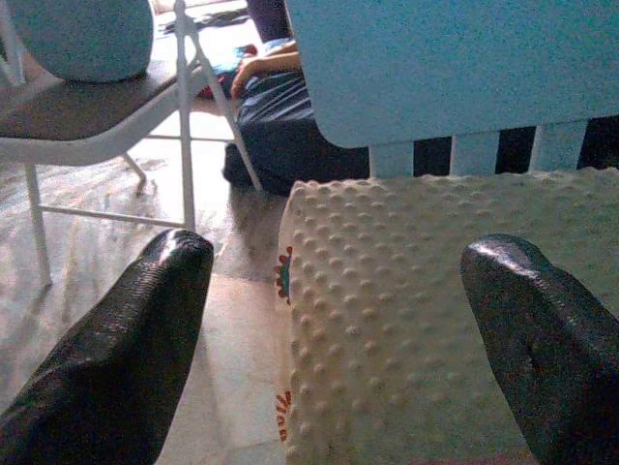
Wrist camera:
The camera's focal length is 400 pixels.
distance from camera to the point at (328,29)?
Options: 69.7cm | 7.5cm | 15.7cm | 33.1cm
33.1cm
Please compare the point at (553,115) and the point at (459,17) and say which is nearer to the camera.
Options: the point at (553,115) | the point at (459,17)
the point at (459,17)
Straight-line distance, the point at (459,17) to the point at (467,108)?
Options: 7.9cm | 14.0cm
7.9cm
